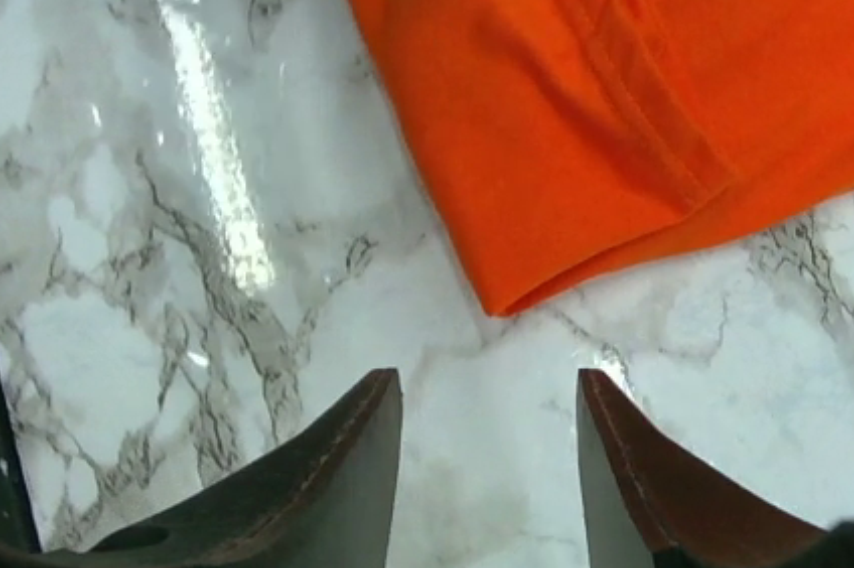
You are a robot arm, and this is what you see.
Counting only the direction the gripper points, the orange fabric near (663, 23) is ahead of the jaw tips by 5.9 inches.
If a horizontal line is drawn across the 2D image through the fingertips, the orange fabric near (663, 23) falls above it.
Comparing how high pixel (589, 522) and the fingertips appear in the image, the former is lower.
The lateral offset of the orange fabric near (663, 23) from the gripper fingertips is 2.1 inches right.
